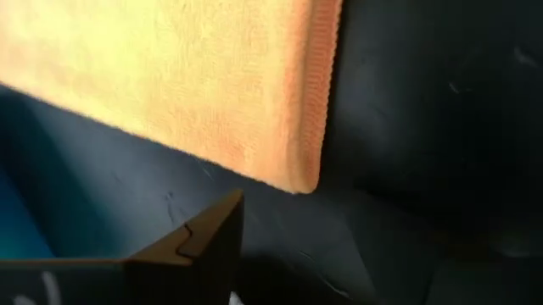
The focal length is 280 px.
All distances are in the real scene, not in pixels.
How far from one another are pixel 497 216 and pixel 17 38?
0.26m

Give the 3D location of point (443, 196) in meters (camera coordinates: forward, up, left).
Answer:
(0.082, -0.013, -0.051)

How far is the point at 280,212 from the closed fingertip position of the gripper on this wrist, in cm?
0.8

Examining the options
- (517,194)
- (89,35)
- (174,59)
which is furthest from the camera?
(89,35)

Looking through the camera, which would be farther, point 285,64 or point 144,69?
point 144,69

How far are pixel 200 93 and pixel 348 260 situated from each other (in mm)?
85

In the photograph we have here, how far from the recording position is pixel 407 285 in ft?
0.23

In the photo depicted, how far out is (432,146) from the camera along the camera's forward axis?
0.265 feet

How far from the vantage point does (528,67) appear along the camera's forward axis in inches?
2.64

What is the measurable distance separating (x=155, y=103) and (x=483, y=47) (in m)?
0.12

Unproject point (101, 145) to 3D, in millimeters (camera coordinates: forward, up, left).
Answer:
(162, 6, 102)

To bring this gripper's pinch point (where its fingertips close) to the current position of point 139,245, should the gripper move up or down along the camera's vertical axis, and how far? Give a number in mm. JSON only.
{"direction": "down", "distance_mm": 35}

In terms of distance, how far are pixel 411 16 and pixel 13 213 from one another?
332 mm

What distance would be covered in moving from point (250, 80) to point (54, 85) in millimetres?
139

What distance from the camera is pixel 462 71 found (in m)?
0.07

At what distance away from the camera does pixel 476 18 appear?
0.07 m

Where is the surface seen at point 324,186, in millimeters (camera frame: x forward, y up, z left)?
(100, -11, -19)

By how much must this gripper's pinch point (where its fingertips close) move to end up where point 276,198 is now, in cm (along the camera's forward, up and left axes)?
(0.1, 0.2, 0.9)

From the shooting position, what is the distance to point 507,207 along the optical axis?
7.5 centimetres

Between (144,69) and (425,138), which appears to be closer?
(425,138)

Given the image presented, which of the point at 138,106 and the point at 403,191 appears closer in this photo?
the point at 403,191

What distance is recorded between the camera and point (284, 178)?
0.10 m

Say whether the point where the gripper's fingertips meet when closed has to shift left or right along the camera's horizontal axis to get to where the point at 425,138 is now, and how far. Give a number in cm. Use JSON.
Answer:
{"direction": "right", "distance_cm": 3.5}

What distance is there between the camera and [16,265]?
0.04 m

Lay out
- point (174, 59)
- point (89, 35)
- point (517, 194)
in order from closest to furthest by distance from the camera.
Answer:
point (517, 194)
point (174, 59)
point (89, 35)

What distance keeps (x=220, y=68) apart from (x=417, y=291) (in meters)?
0.09

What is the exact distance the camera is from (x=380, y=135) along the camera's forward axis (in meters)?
0.09
